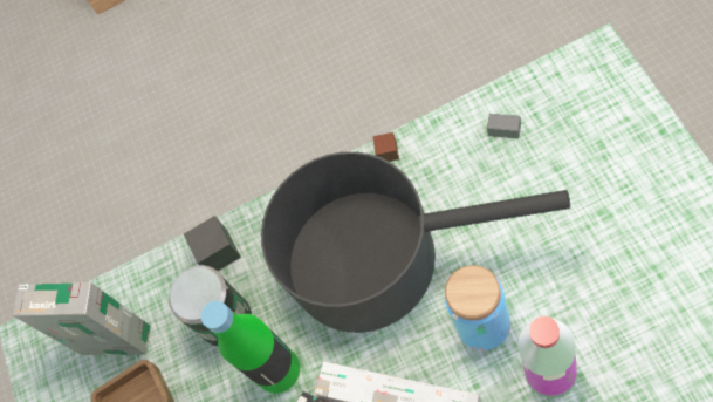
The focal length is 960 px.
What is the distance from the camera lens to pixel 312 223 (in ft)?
4.20

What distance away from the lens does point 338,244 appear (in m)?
1.26

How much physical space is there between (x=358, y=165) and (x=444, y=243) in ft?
0.49

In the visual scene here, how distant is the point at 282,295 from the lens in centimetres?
125.0

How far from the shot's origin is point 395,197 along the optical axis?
1263 mm

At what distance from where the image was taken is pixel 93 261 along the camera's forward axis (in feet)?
7.03

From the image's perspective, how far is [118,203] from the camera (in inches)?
86.24

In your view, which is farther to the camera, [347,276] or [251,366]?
[347,276]

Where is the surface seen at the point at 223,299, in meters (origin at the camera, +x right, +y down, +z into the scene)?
(-0.160, 0.118, 1.147)

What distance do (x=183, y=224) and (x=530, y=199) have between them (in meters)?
1.20

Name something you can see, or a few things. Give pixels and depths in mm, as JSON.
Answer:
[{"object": "box", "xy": [399, 397], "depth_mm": 1124}, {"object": "tray", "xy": [131, 400], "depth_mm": 1233}, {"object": "block", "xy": [504, 125], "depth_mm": 1254}, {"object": "cube", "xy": [212, 244], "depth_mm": 1248}]

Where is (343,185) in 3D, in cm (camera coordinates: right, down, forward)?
(-1.7, -2.0, 126.0)

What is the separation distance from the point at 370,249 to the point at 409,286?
11.9 cm

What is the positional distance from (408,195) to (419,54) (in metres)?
1.02

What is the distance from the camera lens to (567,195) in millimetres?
1071

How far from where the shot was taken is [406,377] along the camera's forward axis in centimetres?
117.1
